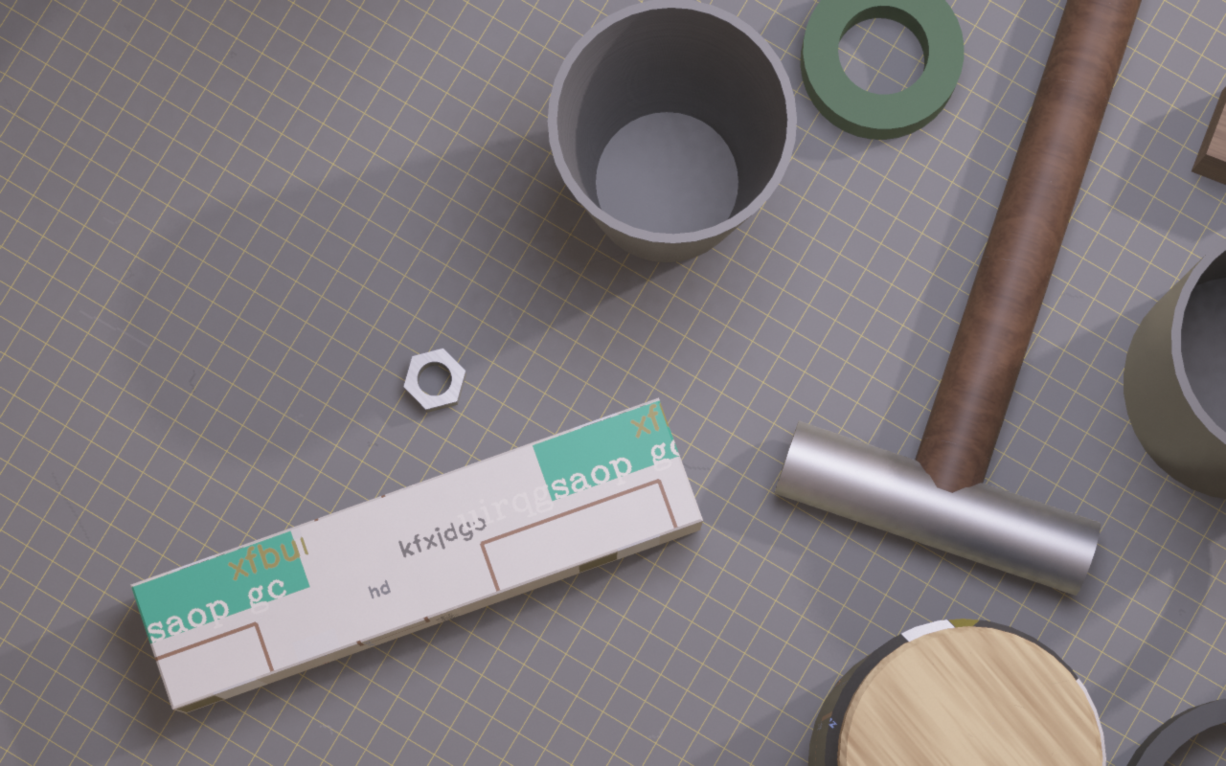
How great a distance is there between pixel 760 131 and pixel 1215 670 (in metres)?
0.248

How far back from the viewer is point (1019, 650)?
1.071m

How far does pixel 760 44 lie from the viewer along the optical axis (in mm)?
1107

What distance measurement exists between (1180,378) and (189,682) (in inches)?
13.59

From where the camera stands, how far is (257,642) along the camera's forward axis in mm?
1153

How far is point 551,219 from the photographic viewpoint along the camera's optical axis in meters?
1.210

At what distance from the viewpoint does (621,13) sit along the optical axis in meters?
1.108

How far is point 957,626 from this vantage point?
1.090 m

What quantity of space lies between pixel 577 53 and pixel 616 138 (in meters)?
0.106

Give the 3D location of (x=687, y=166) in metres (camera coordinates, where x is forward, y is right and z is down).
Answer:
(1.209, 0.026, -0.077)

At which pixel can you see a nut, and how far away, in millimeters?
(427,362), 1193 millimeters

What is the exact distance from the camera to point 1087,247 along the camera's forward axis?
1209mm

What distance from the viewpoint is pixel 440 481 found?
1.160m

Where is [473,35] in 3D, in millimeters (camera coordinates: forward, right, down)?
(1219, -50, -124)

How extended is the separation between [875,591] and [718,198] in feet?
0.489
